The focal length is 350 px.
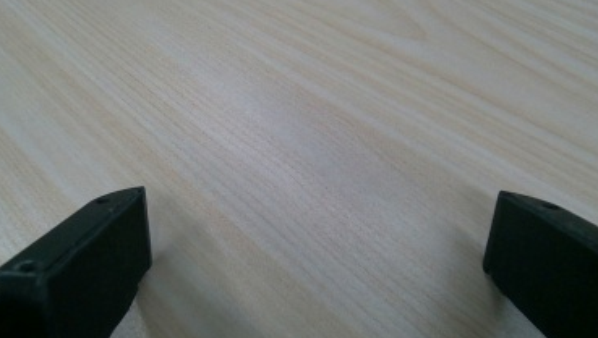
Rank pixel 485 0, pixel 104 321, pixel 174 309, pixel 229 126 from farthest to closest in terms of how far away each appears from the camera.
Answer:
pixel 485 0
pixel 229 126
pixel 174 309
pixel 104 321

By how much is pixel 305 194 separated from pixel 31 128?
0.097 m

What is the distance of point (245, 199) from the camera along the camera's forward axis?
10.8cm

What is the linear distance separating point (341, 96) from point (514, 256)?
74 millimetres

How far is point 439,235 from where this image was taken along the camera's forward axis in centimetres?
10.5

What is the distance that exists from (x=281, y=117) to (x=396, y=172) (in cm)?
4.3

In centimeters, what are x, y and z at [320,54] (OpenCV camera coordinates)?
(0.8, -4.4, 13.6)

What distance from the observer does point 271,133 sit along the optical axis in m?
0.119

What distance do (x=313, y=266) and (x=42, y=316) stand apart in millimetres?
66

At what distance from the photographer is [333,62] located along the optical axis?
135 millimetres

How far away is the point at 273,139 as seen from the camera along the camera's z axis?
0.118 m

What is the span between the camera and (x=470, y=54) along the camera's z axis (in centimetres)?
13.9

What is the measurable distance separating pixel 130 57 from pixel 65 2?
0.047 m

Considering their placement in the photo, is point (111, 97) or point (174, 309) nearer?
point (174, 309)

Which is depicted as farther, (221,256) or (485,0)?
(485,0)

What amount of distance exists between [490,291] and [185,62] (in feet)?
0.414

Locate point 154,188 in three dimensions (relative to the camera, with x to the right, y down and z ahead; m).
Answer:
(-0.045, 0.006, 0.108)

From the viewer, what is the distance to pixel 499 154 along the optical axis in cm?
11.9

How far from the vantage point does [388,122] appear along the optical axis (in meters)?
0.123

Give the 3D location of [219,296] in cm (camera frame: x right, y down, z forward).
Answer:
(-2.2, 3.5, 9.4)

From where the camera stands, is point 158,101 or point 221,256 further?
point 158,101

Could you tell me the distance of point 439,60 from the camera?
137mm

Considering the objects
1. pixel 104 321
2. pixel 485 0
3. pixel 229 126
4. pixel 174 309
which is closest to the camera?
pixel 104 321
